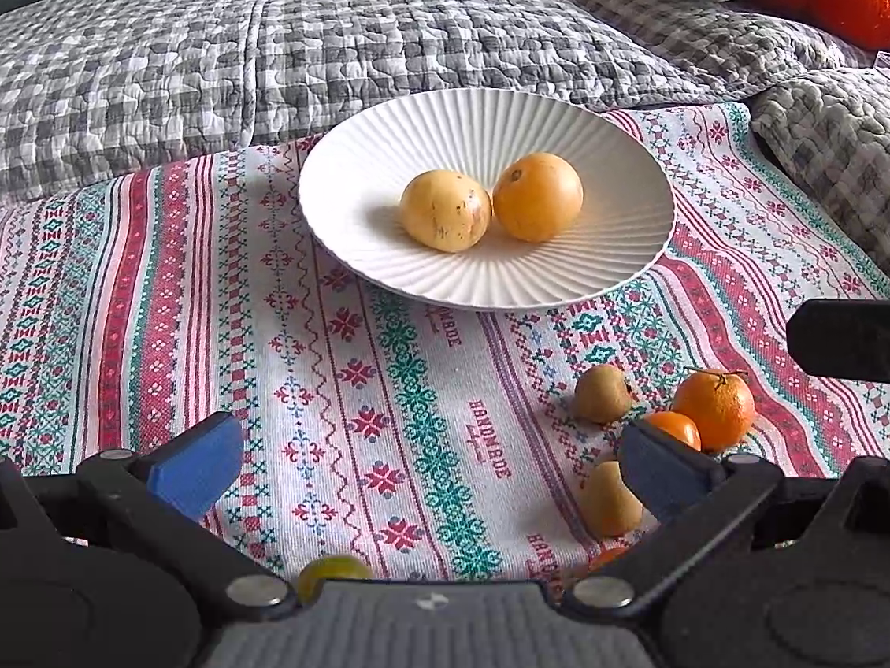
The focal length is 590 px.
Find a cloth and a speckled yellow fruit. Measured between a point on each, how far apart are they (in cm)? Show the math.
Cloth: at (56, 298), depth ≈ 30.0 cm
Speckled yellow fruit: at (446, 209), depth ≈ 30.0 cm
Offset in the image plane ≈ 23.7 cm
Depth offset = 30.0 - 30.0 = 0.0 cm
Straight-line distance = sqrt(offset in the image plane^2 + depth offset^2) = sqrt(23.7^2 + 0.0^2) = 23.7 cm
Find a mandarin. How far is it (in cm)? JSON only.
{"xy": [717, 409], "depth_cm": 22.2}
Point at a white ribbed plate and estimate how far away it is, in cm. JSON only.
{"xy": [489, 133], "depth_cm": 38.4}
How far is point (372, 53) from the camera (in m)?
0.422
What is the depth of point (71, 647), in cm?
4.4
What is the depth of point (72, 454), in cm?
22.9
